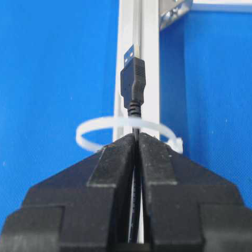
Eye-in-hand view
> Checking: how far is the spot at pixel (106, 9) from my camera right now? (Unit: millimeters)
294 mm or so.
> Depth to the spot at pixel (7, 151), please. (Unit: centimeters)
23.5 cm, roughly.
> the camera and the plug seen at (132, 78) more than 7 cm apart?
Yes
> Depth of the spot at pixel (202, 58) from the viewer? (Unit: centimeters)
It's about 26.9 cm away.
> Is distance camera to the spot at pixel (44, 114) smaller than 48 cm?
Yes
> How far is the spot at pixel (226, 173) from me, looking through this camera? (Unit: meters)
I'd say 0.226 m.
